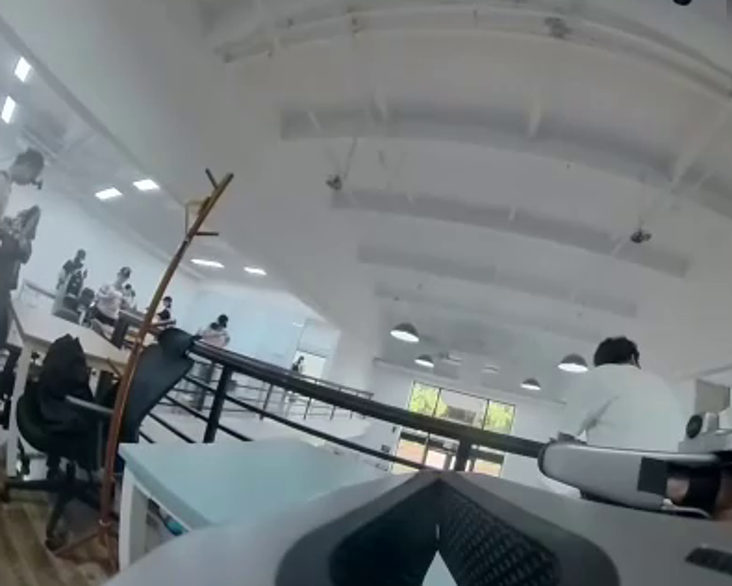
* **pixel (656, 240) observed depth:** 2.38 m.
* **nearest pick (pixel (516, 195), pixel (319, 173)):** Pixel (516, 195).
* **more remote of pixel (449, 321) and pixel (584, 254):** Pixel (449, 321).
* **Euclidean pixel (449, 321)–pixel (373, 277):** 2.07 m.
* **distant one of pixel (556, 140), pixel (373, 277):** Pixel (373, 277).
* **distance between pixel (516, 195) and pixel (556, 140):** 0.97 m.
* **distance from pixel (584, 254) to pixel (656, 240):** 1.03 m.
